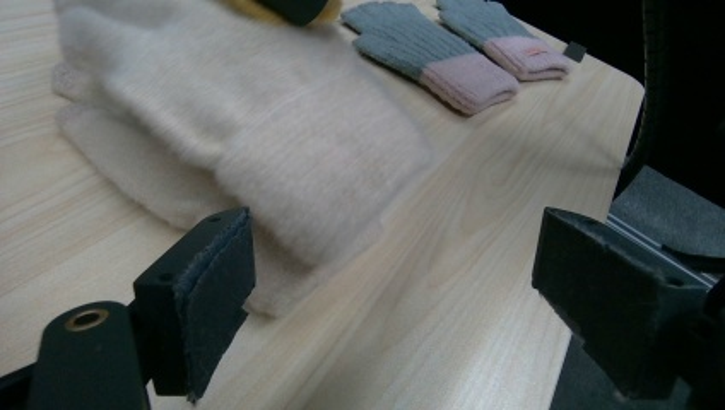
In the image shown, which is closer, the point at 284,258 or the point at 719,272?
the point at 284,258

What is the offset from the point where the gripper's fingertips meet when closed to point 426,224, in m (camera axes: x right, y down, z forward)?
(0.025, 0.003, 0.088)

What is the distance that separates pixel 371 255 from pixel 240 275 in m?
0.101

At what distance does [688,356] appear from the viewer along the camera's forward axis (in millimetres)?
65

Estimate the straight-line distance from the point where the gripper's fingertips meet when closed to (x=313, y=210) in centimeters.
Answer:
3.0

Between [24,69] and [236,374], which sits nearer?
[236,374]

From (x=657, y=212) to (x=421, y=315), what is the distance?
1486mm

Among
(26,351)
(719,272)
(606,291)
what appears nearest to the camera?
(606,291)

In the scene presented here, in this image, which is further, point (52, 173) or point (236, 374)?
point (52, 173)

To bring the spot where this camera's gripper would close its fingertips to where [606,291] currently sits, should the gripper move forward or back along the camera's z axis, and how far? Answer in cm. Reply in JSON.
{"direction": "back", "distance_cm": 3.7}

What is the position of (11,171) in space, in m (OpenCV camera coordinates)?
(-0.158, -0.015, 0.165)

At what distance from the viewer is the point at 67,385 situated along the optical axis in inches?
1.89

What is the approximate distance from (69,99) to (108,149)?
5.9cm

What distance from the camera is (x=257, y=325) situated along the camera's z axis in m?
0.147

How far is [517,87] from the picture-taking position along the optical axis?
301 millimetres

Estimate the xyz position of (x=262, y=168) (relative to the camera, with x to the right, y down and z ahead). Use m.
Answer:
(-0.034, -0.012, 0.125)

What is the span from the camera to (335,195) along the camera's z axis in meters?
0.132

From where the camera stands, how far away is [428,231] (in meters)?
0.198

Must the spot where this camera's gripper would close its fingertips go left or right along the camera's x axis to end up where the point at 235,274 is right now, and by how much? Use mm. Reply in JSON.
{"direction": "left", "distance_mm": 38}

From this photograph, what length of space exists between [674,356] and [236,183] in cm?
11.9

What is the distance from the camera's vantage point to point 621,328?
0.072 meters

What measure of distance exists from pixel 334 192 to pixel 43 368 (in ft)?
0.301

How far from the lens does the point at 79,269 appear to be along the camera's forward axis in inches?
5.72

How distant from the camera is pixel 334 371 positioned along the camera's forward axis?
143mm

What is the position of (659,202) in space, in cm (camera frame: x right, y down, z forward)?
(105.7, -1.1, 131.1)

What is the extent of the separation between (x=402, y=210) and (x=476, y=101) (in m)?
0.114

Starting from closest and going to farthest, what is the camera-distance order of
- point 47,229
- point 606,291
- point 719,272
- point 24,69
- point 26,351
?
point 606,291 < point 26,351 < point 47,229 < point 24,69 < point 719,272
